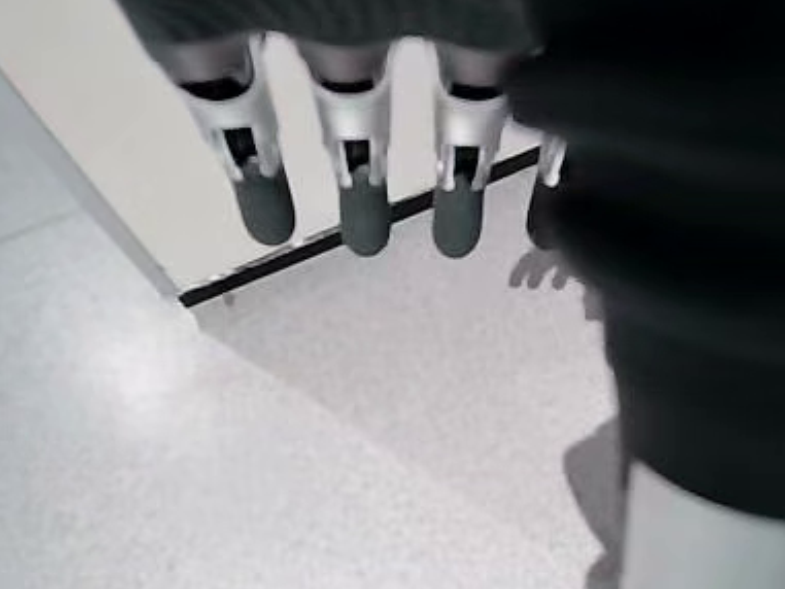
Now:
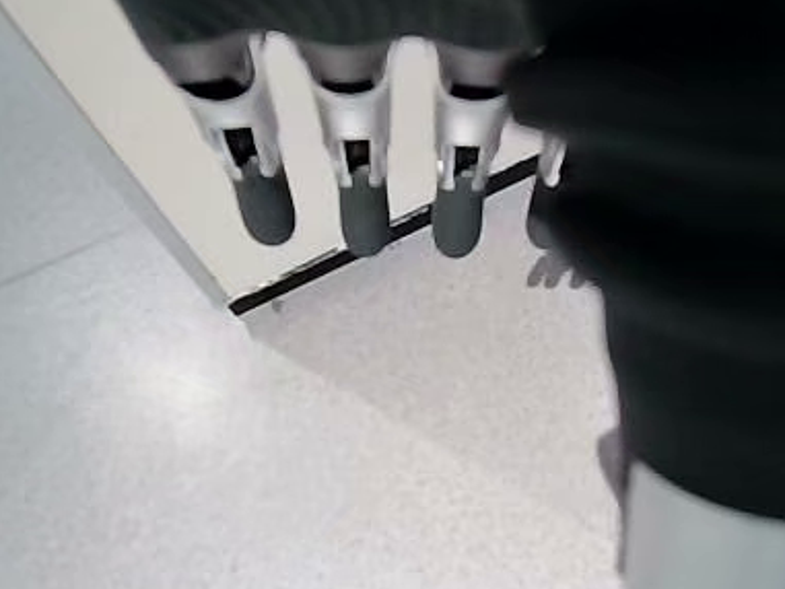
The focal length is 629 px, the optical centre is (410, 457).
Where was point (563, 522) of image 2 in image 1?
[505, 529]
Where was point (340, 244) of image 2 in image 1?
[295, 239]
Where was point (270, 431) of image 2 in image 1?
[215, 427]
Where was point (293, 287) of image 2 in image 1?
[246, 281]
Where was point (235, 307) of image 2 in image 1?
[185, 299]
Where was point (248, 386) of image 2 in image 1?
[194, 379]
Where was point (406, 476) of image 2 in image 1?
[352, 478]
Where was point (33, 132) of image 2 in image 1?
out of view
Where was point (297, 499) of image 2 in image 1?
[239, 497]
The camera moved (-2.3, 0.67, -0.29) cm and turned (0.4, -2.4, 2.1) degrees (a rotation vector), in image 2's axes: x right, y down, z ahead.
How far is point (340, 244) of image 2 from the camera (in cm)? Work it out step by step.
Same point in image 1: (295, 239)
Lens distortion: small
Without the rotation = (295, 239) rotated by (-0.4, 2.4, -2.1) degrees = (315, 249)
Shift in x = 315 − 340 = -25 px
Pixels from centre = 315 − 410 = -95 px
Depth = (focal length × move right − pixels from centre × move ahead) ÷ shift = (629 × (-2.3) − (-95) × (-0.29)) ÷ (-25) = (-1446.7 − 27.55) ÷ (-25) = -1474.25 ÷ (-25) = 59.0 cm
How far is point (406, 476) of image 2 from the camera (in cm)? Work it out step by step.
Same point in image 1: (352, 478)
Lens distortion: small
Without the rotation = (352, 478) rotated by (-0.4, 2.4, -2.1) degrees = (379, 484)
Shift in x = 379 − 406 = -27 px
Pixels from centre = 379 − 410 = -31 px
Depth = (focal length × move right − pixels from centre × move ahead) ÷ shift = (629 × (-2.3) − (-31) × (-0.29)) ÷ (-27) = (-1446.7 − 8.99) ÷ (-27) = -1455.69 ÷ (-27) = 53.9 cm
